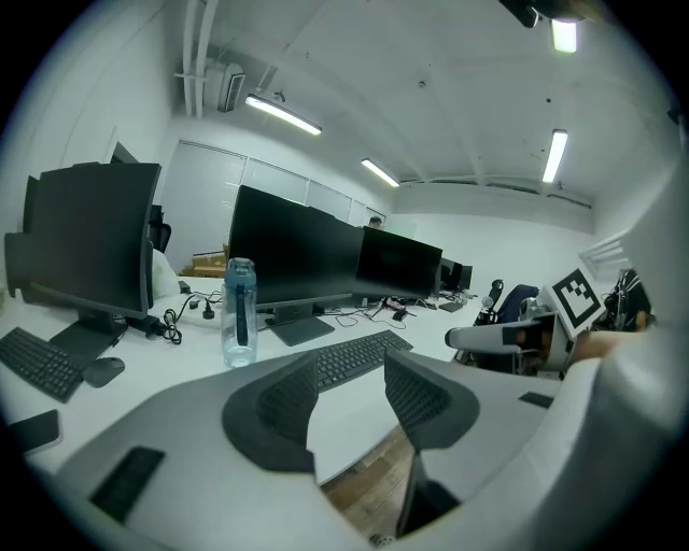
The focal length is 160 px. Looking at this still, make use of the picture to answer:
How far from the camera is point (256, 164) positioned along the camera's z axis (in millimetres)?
2230

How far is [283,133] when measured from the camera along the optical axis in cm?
231.7

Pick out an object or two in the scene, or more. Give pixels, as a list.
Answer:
- water bottle (239,311)

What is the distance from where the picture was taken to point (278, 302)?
0.48 meters

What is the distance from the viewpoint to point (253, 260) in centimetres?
38.9

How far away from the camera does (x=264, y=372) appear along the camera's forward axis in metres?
0.07

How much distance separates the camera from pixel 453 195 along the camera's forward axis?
3514 mm

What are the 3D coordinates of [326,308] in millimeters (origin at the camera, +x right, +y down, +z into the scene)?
(-107, 181, 832)

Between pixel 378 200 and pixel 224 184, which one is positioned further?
pixel 378 200

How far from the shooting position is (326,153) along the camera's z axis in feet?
9.74

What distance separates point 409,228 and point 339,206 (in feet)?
6.74

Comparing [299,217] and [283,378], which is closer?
[283,378]

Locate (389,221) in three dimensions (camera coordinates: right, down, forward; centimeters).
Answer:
(126.0, -158.8, 468.8)

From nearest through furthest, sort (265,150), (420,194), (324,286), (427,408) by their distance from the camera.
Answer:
1. (427,408)
2. (324,286)
3. (265,150)
4. (420,194)

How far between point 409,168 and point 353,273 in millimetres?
4298

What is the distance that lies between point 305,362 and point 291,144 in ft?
11.71

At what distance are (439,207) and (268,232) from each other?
4.54 m

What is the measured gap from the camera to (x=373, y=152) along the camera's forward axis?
11.170 ft
